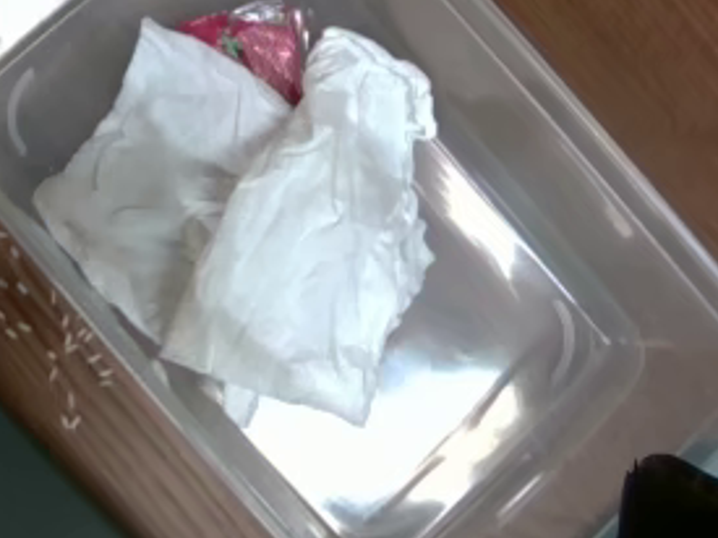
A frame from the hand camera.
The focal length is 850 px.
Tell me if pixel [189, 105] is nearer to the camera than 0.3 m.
no
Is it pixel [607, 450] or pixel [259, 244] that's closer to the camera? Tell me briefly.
Pixel [259, 244].
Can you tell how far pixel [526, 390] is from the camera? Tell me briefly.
It's roughly 0.429 m from the lens.
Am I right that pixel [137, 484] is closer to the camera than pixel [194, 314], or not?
no
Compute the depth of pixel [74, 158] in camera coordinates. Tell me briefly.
Estimated at 0.369 m.
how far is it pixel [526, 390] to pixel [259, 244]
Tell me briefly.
Around 0.162 m.
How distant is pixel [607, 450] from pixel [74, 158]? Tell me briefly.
They're about 0.289 m apart.
